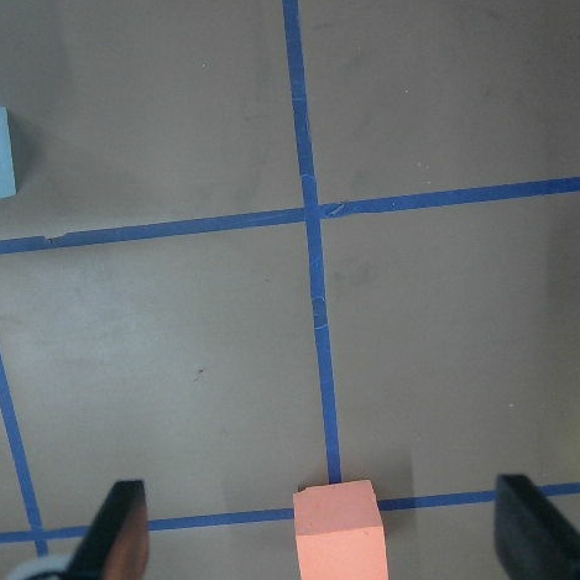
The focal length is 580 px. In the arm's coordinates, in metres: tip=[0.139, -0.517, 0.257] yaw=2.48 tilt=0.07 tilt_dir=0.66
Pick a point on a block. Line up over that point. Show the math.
Block: at (339, 529)
Going straight down, the gripper lands at: (298, 298)
Offset right in the image ≈ 0.024 m
Offset up in the image ≈ -0.153 m
Image right, in the arm's axes = (cos(yaw), sin(yaw)) = (cos(2.48), sin(2.48)) = (-0.789, 0.614)
Image up, in the arm's axes = (-sin(yaw), cos(yaw)) = (-0.614, -0.789)
Move = offset right * image right + offset up * image up = 0.024 * (-0.789, 0.614) + (-0.153) * (-0.614, -0.789) = (0.075, 0.135) m
Target = tip + move = (0.139, -0.517) + (0.075, 0.135) = (0.214, -0.382) m
Distance to move = sqrt(0.075^2 + 0.135^2) = 0.154 m
Lined up before moving (within 0.02 m)? 0.154 >= 0.02, so no
